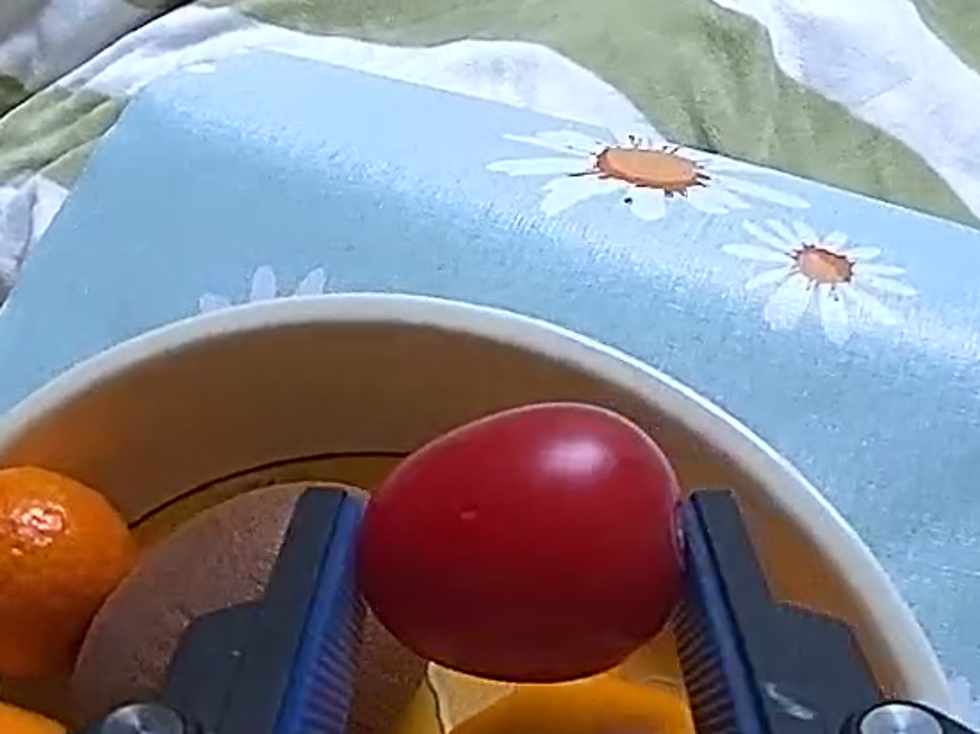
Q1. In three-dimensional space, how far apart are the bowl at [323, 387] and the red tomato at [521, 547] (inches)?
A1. 3.3 in

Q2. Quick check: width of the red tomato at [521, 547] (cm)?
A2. 3.3 cm

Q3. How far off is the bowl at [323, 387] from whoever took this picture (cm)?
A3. 18.2 cm

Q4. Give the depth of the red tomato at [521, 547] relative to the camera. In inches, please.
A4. 4.1 in

